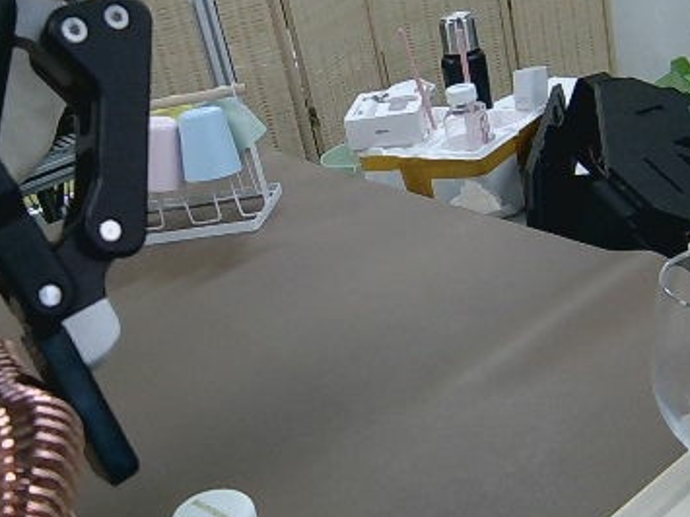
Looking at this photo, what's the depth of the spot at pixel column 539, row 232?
The z-distance from the camera to the spot at pixel column 539, row 232 is 37.6 in.
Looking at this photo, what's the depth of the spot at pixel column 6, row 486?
The z-distance from the camera to the spot at pixel column 6, row 486 is 6.6 in.
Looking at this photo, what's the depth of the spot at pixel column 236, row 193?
The z-distance from the camera to the spot at pixel column 236, row 193 is 46.9 in.
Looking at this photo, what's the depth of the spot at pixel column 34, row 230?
The z-distance from the camera to the spot at pixel column 34, row 230 is 7.4 in.
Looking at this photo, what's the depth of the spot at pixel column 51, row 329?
The z-distance from the camera to the spot at pixel column 51, row 329 is 7.6 in.
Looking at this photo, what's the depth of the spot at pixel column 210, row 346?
The z-distance from the camera to the spot at pixel column 210, row 346 is 35.1 in.
